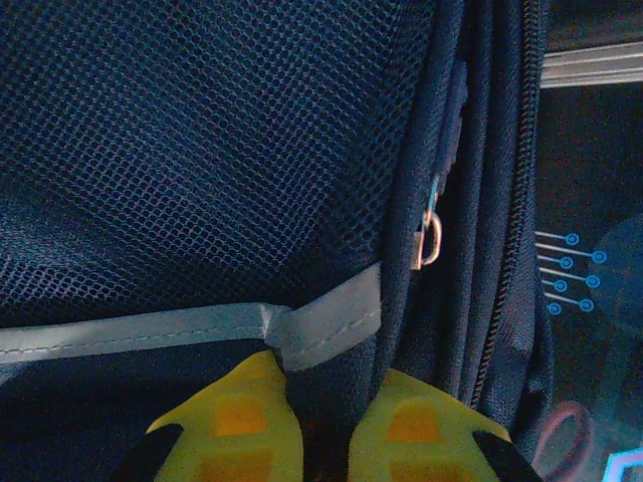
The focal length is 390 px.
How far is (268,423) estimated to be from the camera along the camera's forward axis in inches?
2.51

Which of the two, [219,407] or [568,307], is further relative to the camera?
[568,307]

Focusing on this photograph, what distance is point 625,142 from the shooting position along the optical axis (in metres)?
0.548

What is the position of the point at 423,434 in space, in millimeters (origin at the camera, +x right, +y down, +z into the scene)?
(16, 31, 61)

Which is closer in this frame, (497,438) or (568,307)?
(497,438)

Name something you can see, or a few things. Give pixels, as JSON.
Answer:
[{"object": "grey strip", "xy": [150, 331]}]

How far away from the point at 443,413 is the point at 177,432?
4.4 cm

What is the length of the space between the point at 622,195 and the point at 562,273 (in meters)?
0.137

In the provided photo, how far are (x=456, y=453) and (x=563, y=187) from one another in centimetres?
66.1

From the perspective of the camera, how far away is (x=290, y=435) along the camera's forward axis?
0.061 m

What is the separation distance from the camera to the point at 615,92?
1.834 feet

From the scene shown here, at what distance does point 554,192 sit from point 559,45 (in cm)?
21.5

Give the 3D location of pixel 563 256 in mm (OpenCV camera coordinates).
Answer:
(372, 25, 598)

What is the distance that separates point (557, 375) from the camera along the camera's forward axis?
594mm

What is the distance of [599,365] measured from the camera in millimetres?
557

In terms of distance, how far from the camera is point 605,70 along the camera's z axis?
1.811 feet

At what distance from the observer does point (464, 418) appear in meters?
0.065

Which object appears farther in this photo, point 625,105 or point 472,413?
point 625,105
